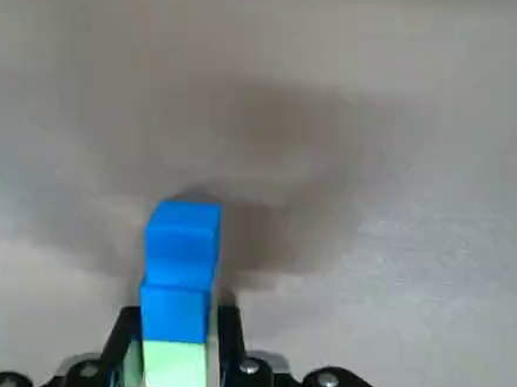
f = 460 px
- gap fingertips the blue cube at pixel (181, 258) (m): 0.040
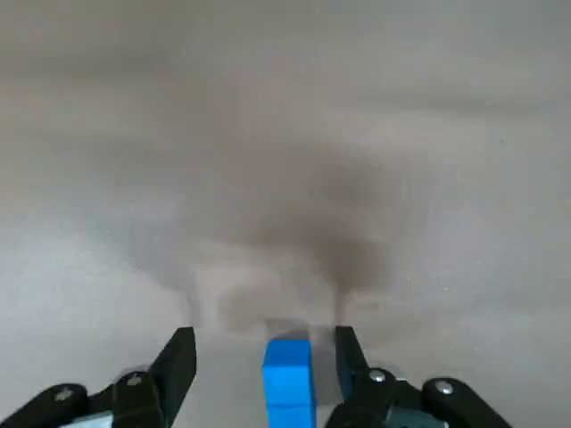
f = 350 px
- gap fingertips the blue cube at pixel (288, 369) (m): 0.020
